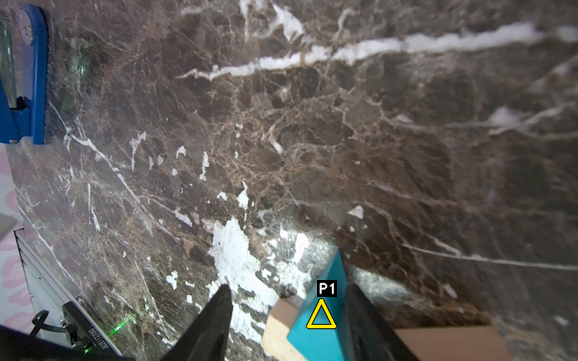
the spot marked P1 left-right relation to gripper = Right.
